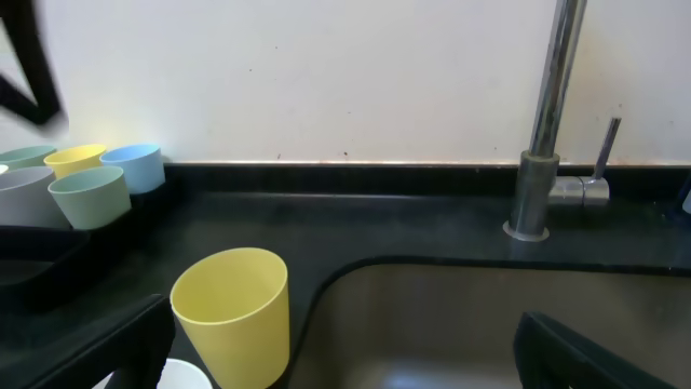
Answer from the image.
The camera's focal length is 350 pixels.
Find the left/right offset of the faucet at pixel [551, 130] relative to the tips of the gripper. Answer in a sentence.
For the fingers to line up with the faucet at pixel [551, 130], the hand should shift 7.9 inches right.
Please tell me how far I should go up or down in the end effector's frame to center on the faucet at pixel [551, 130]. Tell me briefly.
You'd move 1.2 inches down.
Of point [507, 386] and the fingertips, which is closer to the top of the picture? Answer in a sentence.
The fingertips are closer to the top edge than point [507, 386].
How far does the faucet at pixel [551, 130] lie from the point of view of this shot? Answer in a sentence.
From the look of it, the faucet at pixel [551, 130] is 13.7 inches from the camera.
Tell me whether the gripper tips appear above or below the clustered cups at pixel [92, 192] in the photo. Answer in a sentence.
In the photo, the gripper tips are below the clustered cups at pixel [92, 192].
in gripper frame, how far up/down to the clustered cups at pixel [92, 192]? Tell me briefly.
Go 4.0 inches down.
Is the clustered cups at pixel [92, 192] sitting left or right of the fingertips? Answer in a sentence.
Measured against the claw, the clustered cups at pixel [92, 192] lie left.
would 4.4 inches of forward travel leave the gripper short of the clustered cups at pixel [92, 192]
yes
